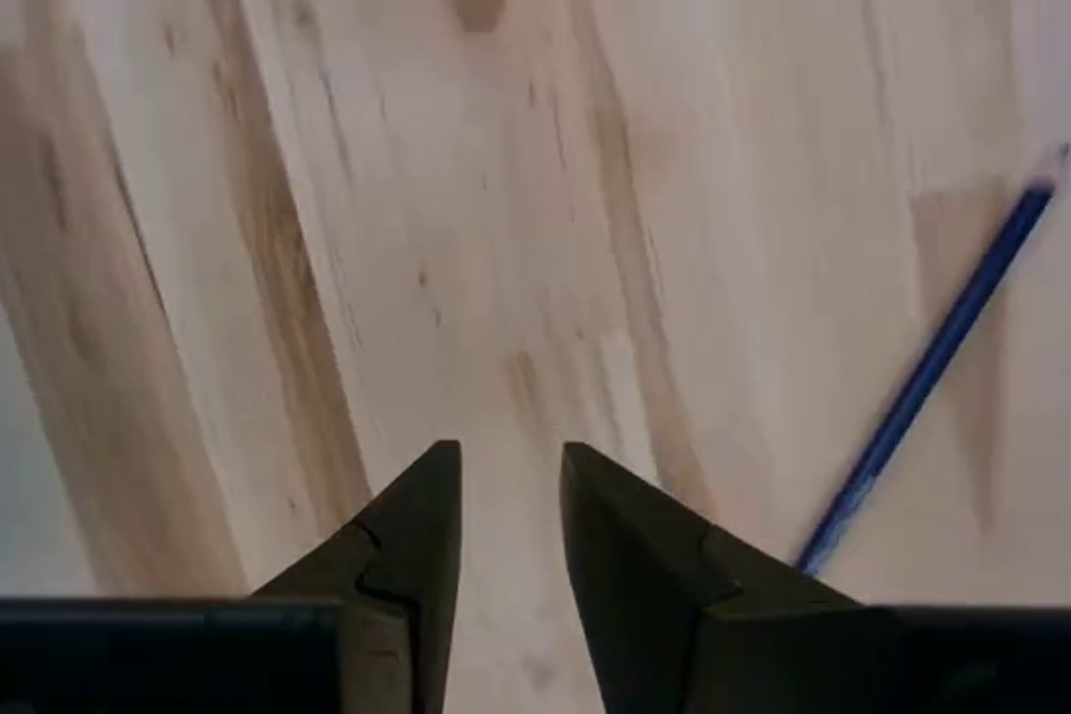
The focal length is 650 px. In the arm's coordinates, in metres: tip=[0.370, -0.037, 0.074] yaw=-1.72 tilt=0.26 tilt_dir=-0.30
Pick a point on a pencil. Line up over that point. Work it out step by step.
Pencil: at (923, 377)
Where the gripper would land: (485, 399)
Error right in the image ~ 0.139 m
Error up in the image ~ 0.005 m
Image right, in the arm's axes = (cos(yaw), sin(yaw)) = (cos(-1.72), sin(-1.72)) = (-0.149, -0.989)
Image up, in the arm's axes = (-sin(yaw), cos(yaw)) = (0.989, -0.149)
Move = error right * image right + error up * image up = 0.139 * (-0.149, -0.989) + 0.005 * (0.989, -0.149) = (-0.016, -0.138) m
Goal = tip + move = (0.370, -0.037) + (-0.016, -0.138) = (0.354, -0.175) m
Distance to move = sqrt((-0.016)**2 + (-0.138)**2) = 0.139 m
Lined up before the move (within 0.02 m)? 0.139 >= 0.02, so no
